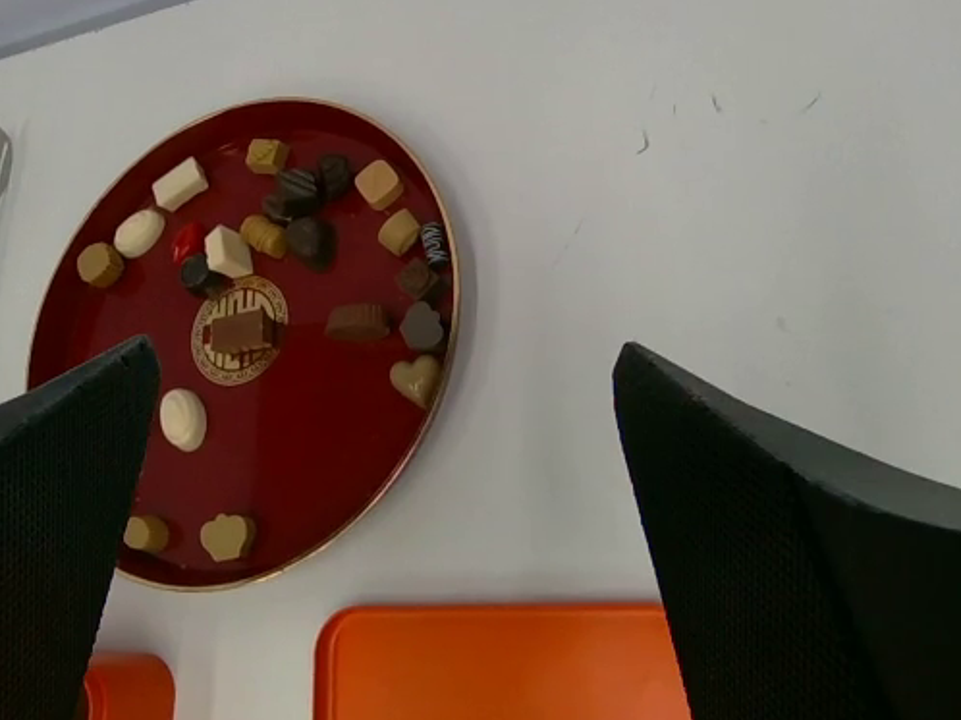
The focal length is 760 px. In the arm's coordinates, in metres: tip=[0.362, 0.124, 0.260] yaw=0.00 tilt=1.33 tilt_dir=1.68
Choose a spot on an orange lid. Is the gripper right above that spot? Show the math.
Orange lid: pixel (452, 670)
Going straight down, the gripper lands at: (602, 515)
Error right in the picture ≈ -0.076 m
Error up in the picture ≈ -0.066 m
Picture right, in the arm's axes = (cos(yaw), sin(yaw)) = (cos(0.00), sin(0.00)) = (1.000, 0.000)
Picture up, in the arm's axes = (-sin(yaw), cos(yaw)) = (0.000, 1.000)
Move = error right * picture right + error up * picture up = -0.076 * (1.000, 0.000) + (-0.066) * (0.000, 1.000) = (-0.076, -0.066) m
Goal = tip + move = (0.362, 0.124) + (-0.076, -0.066) = (0.286, 0.058) m
Distance to move = sqrt((-0.076)^2 + (-0.066)^2) = 0.101 m
Lined up (within 0.02 m)? 0.101 >= 0.02, so no
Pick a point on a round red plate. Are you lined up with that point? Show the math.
Round red plate: pixel (309, 439)
Going straight down, the gripper lands at: (602, 515)
Error right in the picture ≈ -0.154 m
Error up in the picture ≈ 0.047 m
Picture right, in the arm's axes = (cos(yaw), sin(yaw)) = (cos(0.00), sin(0.00)) = (1.000, 0.000)
Picture up, in the arm's axes = (-sin(yaw), cos(yaw)) = (0.000, 1.000)
Move = error right * picture right + error up * picture up = -0.154 * (1.000, 0.000) + 0.047 * (0.000, 1.000) = (-0.154, 0.047) m
Goal = tip + move = (0.362, 0.124) + (-0.154, 0.047) = (0.208, 0.171) m
Distance to move = sqrt((-0.154)^2 + 0.047^2) = 0.161 m
Lined up (within 0.02 m)? 0.161 >= 0.02, so no
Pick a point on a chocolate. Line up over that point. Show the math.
Chocolate: pixel (309, 236)
Going straight down, the gripper lands at: (602, 515)
Error right in the picture ≈ -0.149 m
Error up in the picture ≈ 0.162 m
Picture right, in the arm's axes = (cos(yaw), sin(yaw)) = (cos(0.00), sin(0.00)) = (1.000, 0.000)
Picture up, in the arm's axes = (-sin(yaw), cos(yaw)) = (0.000, 1.000)
Move = error right * picture right + error up * picture up = -0.149 * (1.000, 0.000) + 0.162 * (0.000, 1.000) = (-0.149, 0.162) m
Goal = tip + move = (0.362, 0.124) + (-0.149, 0.162) = (0.213, 0.286) m
Distance to move = sqrt((-0.149)^2 + 0.162^2) = 0.220 m
Lined up before moving (within 0.02 m)? 0.220 >= 0.02, so no
